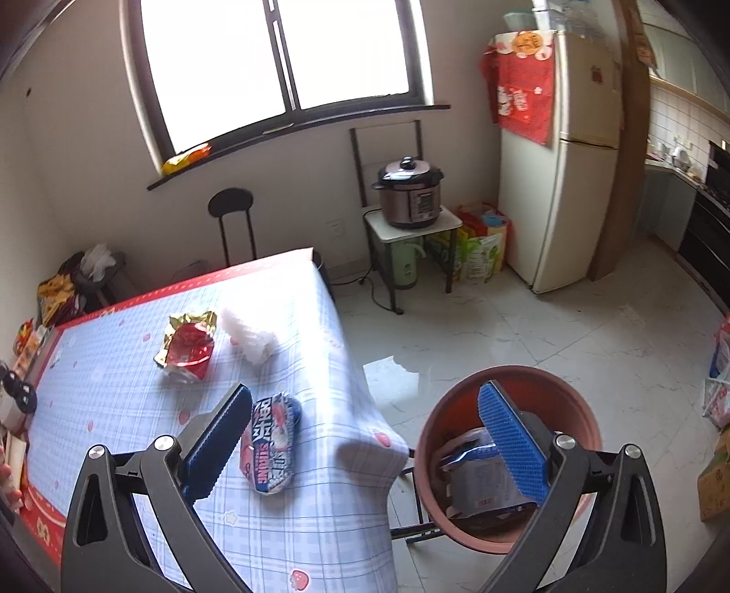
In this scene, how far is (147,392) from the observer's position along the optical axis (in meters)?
0.377

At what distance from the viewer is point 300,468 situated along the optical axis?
24.9 centimetres

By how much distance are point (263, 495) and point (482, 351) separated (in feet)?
3.750

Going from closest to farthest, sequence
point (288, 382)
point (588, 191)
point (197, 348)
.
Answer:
point (288, 382) → point (197, 348) → point (588, 191)

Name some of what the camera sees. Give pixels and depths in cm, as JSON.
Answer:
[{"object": "fridge", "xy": [561, 160], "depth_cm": 84.5}, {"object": "brown round bin", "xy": [455, 410], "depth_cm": 35.7}, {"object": "pressure cooker", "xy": [409, 192], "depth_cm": 104.3}]

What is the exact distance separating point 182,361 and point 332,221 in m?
1.217

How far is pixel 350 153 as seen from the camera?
124.0cm

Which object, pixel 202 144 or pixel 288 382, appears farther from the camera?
pixel 202 144

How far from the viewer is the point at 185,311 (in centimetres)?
52.6

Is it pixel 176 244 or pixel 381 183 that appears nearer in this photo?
pixel 381 183

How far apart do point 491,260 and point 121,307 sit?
5.461ft

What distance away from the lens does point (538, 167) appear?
3.298 feet

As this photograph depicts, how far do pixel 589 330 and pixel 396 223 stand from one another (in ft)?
3.798

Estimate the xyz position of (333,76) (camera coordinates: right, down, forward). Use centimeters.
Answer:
(-15.0, -115.3, 107.4)

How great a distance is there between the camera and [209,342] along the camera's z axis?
39.8 centimetres

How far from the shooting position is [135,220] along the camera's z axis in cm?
108.1

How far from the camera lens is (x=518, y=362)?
1100 millimetres

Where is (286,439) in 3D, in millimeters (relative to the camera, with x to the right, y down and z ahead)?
(-80, 141, 260)
